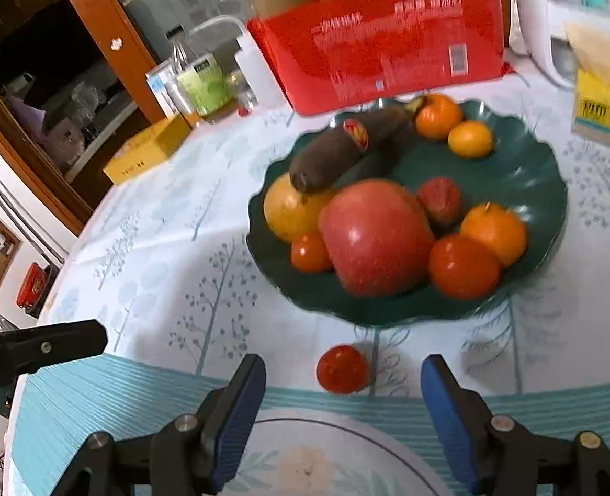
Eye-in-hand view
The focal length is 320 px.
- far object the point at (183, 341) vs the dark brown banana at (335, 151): point at (183, 341)
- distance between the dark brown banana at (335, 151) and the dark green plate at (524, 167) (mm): 143
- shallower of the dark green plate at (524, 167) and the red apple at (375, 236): red apple
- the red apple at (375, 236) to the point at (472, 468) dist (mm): 108
